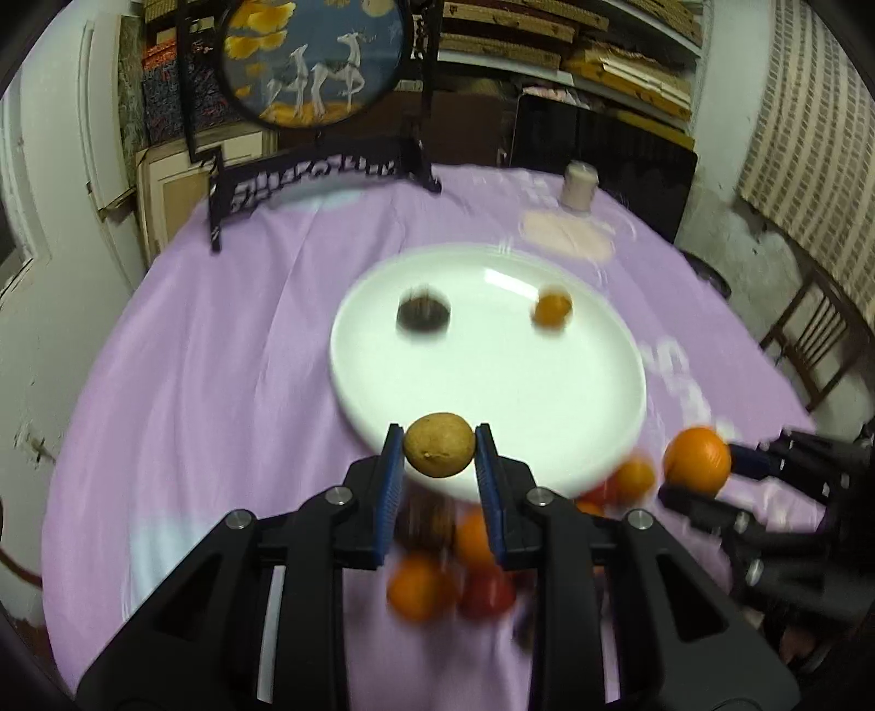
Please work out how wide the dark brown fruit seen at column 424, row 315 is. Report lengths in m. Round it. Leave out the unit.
0.04

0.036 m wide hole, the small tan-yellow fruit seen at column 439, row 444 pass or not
yes

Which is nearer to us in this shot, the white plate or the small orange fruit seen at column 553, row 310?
white plate

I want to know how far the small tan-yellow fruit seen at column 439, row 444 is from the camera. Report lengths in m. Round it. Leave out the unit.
0.11

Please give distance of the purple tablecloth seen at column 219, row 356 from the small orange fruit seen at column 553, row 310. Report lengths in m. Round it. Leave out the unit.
0.30

